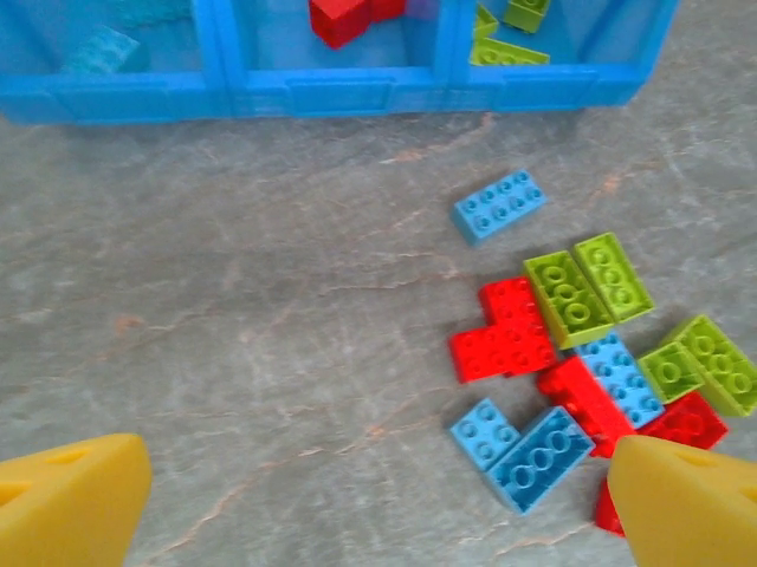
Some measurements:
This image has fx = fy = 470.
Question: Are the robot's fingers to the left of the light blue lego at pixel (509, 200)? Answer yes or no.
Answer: yes

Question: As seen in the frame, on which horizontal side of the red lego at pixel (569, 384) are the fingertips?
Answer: left

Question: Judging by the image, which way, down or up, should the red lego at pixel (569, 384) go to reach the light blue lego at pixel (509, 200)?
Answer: up

